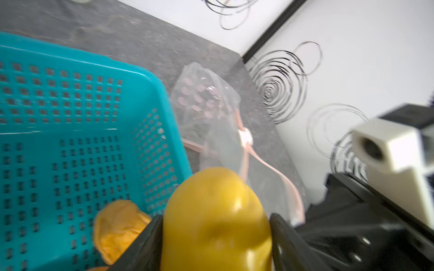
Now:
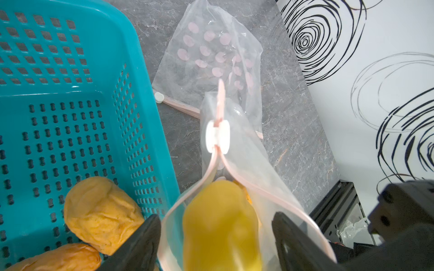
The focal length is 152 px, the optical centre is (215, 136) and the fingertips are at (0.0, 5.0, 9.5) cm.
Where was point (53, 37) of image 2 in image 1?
[103, 89]
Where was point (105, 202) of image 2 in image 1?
[135, 220]
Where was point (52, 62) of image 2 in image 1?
[93, 106]
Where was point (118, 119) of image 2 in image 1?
[136, 151]
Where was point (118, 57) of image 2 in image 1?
[147, 103]
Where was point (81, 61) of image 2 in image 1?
[115, 105]
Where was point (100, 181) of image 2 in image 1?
[128, 202]
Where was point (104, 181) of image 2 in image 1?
[131, 202]
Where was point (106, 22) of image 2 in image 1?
[145, 81]
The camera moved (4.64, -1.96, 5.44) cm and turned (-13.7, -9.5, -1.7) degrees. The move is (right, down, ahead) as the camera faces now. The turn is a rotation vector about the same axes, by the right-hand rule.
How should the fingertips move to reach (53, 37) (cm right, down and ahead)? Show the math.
Match in image 1: (103, 89)
Lens distortion: small
Corrected for the turn = (103, 89) rotated by (13.7, 9.5, 1.7) degrees = (131, 50)
Disparity in x = 131 − 53 = 78 px
Pixels from centre = 131 − 215 = -84 px
Depth = (focal length × move right − pixels from centre × move ahead) / disparity = (152 × 4.64 − (-84) × 5.44) / 78 = (705.28 − (-456.96)) / 78 = 1162.24 / 78 = 14.9 cm
Right of the camera ≈ -15.9 cm
Down from the camera ≈ -9.1 cm
Offset = (right, down, depth) − fingertips = (-15.9, -9.1, 14.9) − (0.0, 5.0, 9.5) = (-15.9, -14.1, 5.4) cm
Would the fingertips close on that exact spot? no
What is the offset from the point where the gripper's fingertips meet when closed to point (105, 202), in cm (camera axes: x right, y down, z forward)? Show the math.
Match in image 1: (135, 220)
Lens distortion: small
Corrected for the turn = (135, 220) rotated by (13.7, 9.5, 1.7) degrees = (169, 172)
Disparity in x = 169 − 105 = 64 px
Pixels from centre = 169 − 215 = -46 px
Depth = (focal length × move right − pixels from centre × move ahead) / disparity = (152 × 4.64 − (-46) × 5.44) / 64 = (705.28 − (-250.24)) / 64 = 955.52 / 64 = 14.9 cm
Right of the camera ≈ -10.8 cm
Down from the camera ≈ 6.0 cm
Offset = (right, down, depth) − fingertips = (-10.8, 6.0, 14.9) − (0.0, 5.0, 9.5) = (-10.8, 1.0, 5.4) cm
Would the fingertips close on that exact spot? no
